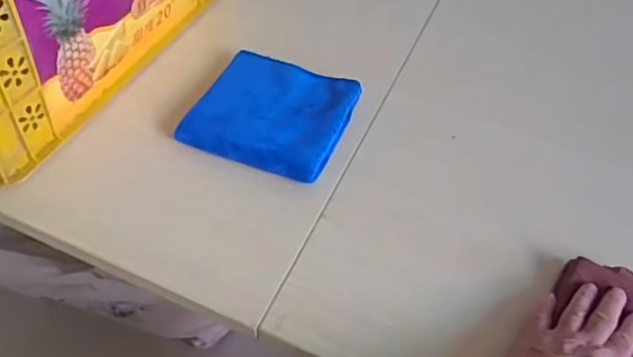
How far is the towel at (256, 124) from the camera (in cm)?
63.1
